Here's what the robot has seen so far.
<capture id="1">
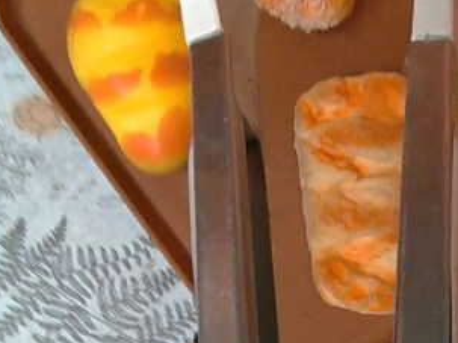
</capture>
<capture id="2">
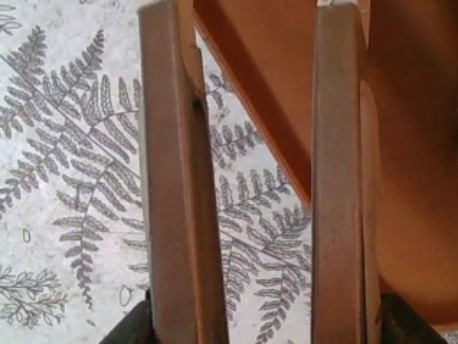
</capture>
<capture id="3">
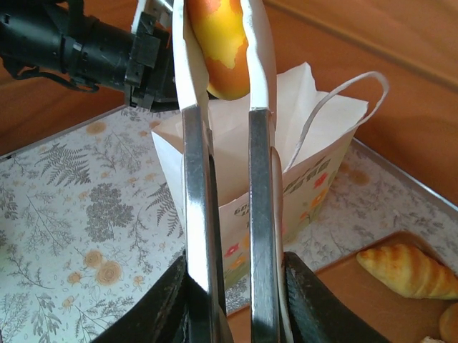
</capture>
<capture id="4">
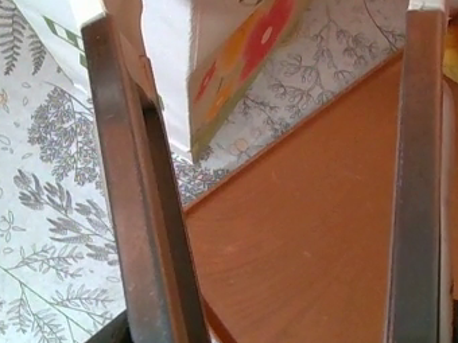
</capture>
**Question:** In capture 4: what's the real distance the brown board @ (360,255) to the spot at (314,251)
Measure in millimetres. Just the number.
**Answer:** 34

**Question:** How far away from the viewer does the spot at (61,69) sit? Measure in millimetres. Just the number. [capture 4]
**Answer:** 405

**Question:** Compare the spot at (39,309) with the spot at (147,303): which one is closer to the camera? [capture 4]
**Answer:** spot at (147,303)

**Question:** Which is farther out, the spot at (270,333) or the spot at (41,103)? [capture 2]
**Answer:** spot at (270,333)

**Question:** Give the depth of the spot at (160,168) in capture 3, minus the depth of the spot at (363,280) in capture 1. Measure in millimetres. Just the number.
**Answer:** 333

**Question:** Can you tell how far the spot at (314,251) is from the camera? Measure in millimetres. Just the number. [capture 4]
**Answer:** 380

